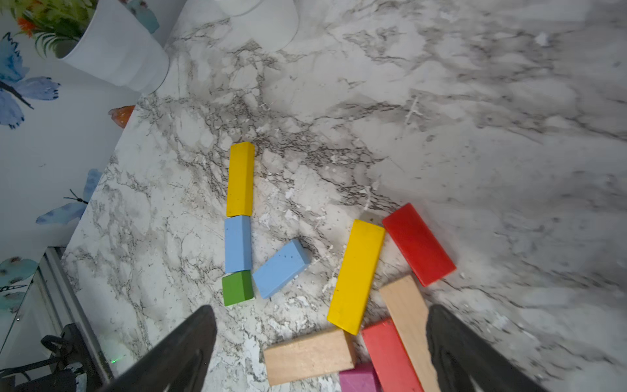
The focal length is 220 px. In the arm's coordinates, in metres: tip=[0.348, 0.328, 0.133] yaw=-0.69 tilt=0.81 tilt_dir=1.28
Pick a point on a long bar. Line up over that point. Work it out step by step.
Long bar: pixel (239, 180)
Where the gripper would land: (364, 289)
Gap right in the image ≈ -0.150 m
Gap up in the image ≈ 0.114 m
Image right, in the arm's axes = (cos(yaw), sin(yaw)) = (cos(-0.69), sin(-0.69)) = (0.771, -0.637)
Image up, in the arm's axes = (-sin(yaw), cos(yaw)) = (0.637, 0.771)
Move = gap right * image right + gap up * image up = -0.150 * (0.771, -0.637) + 0.114 * (0.637, 0.771) = (-0.043, 0.183) m
New position = tip + move = (0.348, 0.328) + (-0.043, 0.183) = (0.305, 0.511) m
Distance to move = sqrt((-0.043)^2 + 0.183^2) = 0.188 m
Lined up before moving (within 0.02 m)? 0.188 >= 0.02, so no
